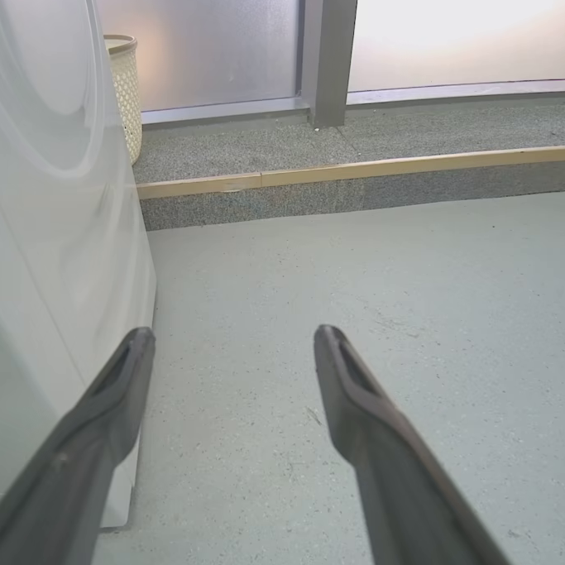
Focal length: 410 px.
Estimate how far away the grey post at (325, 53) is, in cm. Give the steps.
Real size ≈ 12.3 cm
Endpoints: (302, 52), (351, 56)
Size in pixels = √((351 - 302)² + (56 - 52)²) = 49 px
Distance from the camera = focal length · real size / size in pixels = 410 · 12.3 / 49 = 102.9 cm
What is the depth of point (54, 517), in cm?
6.0
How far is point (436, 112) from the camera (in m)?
1.109
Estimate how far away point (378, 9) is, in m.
0.980
